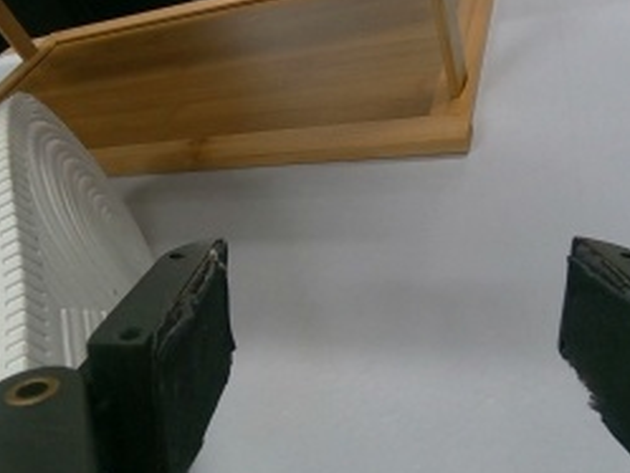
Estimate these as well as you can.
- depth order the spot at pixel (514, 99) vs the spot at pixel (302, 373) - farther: the spot at pixel (514, 99)
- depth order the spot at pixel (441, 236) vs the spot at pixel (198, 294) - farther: the spot at pixel (441, 236)
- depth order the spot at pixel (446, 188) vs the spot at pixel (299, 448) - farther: the spot at pixel (446, 188)
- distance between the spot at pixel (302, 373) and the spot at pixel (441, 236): 8.4 cm
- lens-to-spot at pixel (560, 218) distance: 22.2 cm
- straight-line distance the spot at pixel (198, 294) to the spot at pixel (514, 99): 24.1 cm
